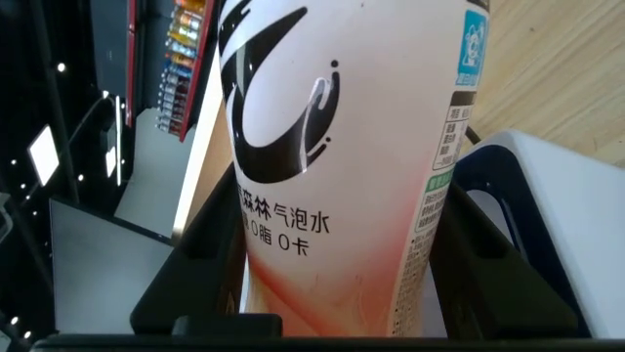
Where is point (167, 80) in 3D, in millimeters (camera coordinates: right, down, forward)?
(-947, -628, 2098)

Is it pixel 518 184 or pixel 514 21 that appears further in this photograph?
pixel 514 21

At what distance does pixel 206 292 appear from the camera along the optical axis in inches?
2.78

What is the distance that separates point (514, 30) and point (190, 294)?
0.805 ft

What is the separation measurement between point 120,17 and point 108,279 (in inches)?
74.43

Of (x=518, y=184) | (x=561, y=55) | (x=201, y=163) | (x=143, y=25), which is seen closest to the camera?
(x=518, y=184)

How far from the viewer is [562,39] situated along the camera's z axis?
0.577ft

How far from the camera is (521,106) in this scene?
0.190 metres

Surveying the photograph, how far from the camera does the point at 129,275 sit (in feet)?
2.227

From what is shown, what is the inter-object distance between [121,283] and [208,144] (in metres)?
0.476

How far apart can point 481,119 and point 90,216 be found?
0.625m

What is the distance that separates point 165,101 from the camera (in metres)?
2.200

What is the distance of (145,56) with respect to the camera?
6.710 feet

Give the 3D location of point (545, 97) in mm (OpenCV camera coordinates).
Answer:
(132, -44, 179)

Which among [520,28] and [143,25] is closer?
[520,28]

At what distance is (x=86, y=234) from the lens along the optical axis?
0.597 metres

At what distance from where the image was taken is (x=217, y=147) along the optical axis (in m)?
0.497
